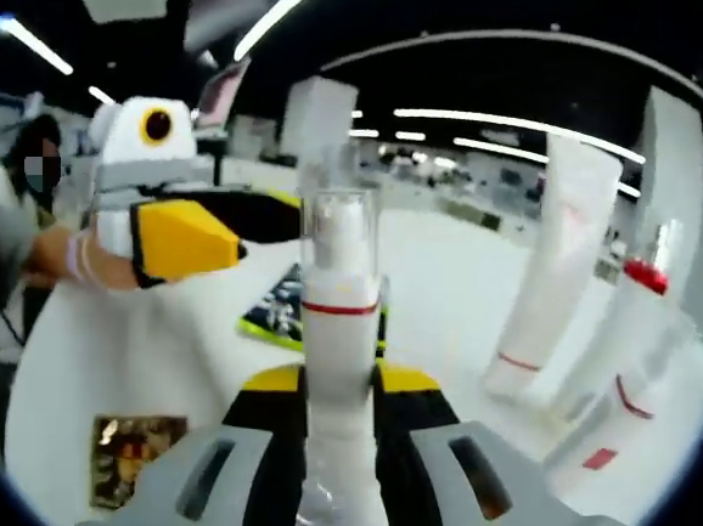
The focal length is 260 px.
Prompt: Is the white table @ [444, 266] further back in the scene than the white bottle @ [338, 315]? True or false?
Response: true

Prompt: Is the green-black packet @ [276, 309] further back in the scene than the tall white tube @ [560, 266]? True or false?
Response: true

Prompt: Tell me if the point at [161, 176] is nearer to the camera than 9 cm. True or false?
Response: false

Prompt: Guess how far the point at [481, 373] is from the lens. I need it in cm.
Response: 18.4 cm

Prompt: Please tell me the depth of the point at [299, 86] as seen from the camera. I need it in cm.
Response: 383.4 cm

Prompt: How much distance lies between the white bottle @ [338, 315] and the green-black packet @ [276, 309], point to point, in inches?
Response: 6.2 in

